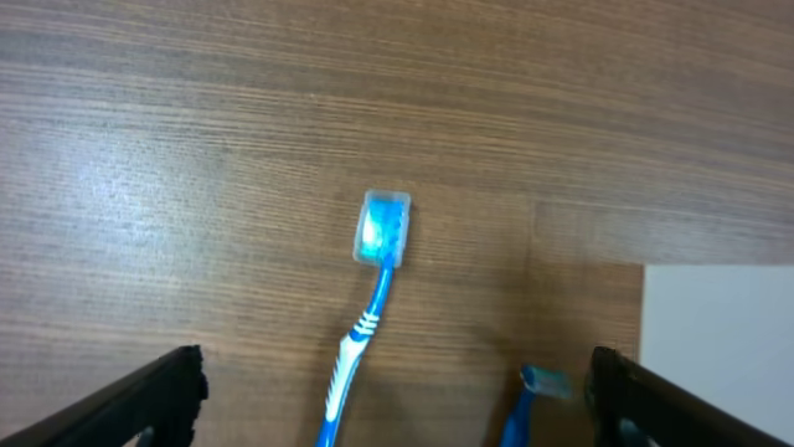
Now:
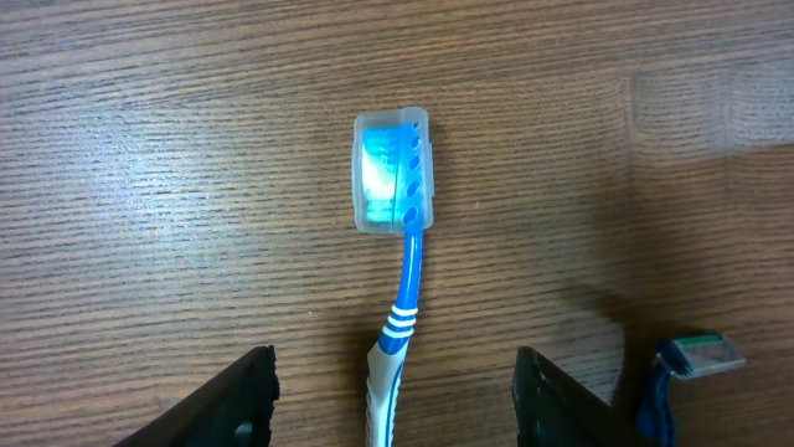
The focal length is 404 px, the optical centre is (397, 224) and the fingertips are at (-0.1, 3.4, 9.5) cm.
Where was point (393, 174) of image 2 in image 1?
[383, 230]
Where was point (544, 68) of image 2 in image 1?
[483, 186]
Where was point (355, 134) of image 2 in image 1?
[365, 201]
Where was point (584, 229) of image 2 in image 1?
[493, 290]
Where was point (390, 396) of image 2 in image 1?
[348, 375]
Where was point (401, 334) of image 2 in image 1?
[366, 331]
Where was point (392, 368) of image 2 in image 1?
[354, 355]
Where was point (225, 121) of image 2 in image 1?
[283, 173]
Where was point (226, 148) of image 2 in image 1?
[280, 190]
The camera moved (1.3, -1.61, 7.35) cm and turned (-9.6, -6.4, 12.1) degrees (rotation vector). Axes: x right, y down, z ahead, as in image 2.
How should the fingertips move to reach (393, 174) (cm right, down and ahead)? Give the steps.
Same point in image 1: (383, 230)
Lens distortion: small
Without the rotation = (383, 230) rotated by (9.6, 6.4, -12.1) degrees = (422, 160)
Parallax in x = 422 - 393 = 29 px
Pixels from centre = 422 - 397 = 25 px
Depth = (focal length * move right - pixels from centre * move ahead) / parallax = (404 * 1.3 - 25 * 7.35) / 29 = (525.2 - 183.75) / 29 = 341.45 / 29 = 11.8 cm
Right of the camera = (x - centre x) * depth / focal length = (393 - 397) * 11.8 / 404 = -0.1 cm
Down from the camera = (y - centre y) * depth / focal length = (174 - 224) * 11.8 / 404 = -1.5 cm
Offset = (right, down, depth) - fingertips = (-0.1, -1.5, 11.8) - (-0.1, 3.4, 9.5) = (0.0, -4.9, 2.3) cm
Between the fingers? no
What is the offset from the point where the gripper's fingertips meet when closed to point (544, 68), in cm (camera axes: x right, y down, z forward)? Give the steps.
Same point in image 1: (483, 186)
Lens distortion: small
Without the rotation = (483, 186) rotated by (9.6, 6.4, -12.1) degrees = (517, 91)
Parallax in x = 517 - 544 = -27 px
Pixels from centre = 517 - 397 = 120 px
Depth = (focal length * move right - pixels from centre * move ahead) / parallax = (404 * 1.3 - 120 * 7.35) / (-27) = (525.2 - 882) / (-27) = -356.8 / (-27) = 13.2 cm
Right of the camera = (x - centre x) * depth / focal length = (544 - 397) * 13.2 / 404 = 4.8 cm
Down from the camera = (y - centre y) * depth / focal length = (68 - 224) * 13.2 / 404 = -5.1 cm
Offset = (right, down, depth) - fingertips = (4.8, -5.1, 13.2) - (-0.1, 3.4, 9.5) = (4.9, -8.5, 3.7) cm
Between the fingers? no
